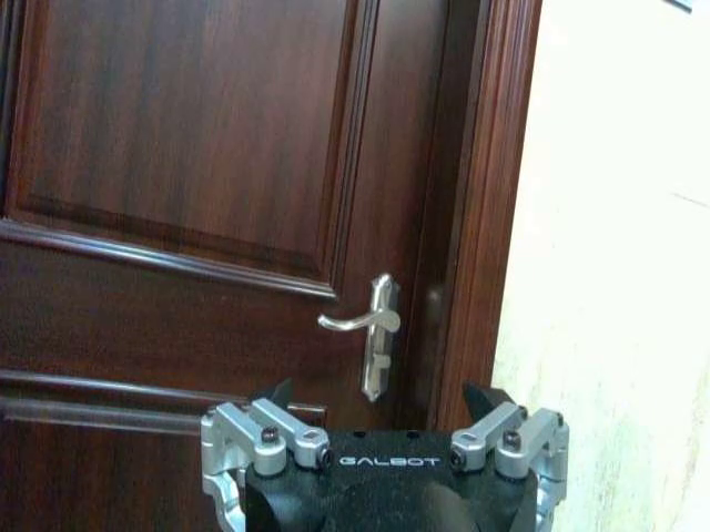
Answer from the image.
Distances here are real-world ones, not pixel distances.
dist the spot at (281,264) to the spot at (572,70) - 472 mm
dist the spot at (398,89) to the spot at (553,227) - 277 mm
dist the spot at (436,126) to the spot at (159,345) - 471 mm
the spot at (185,131) depth value - 496 mm
the spot at (436,126) distance from viewpoint - 568 mm
the spot at (281,264) observed depth - 534 mm
the spot at (398,89) distance from lens - 565 mm
the spot at (553,227) depth estimate - 524 mm
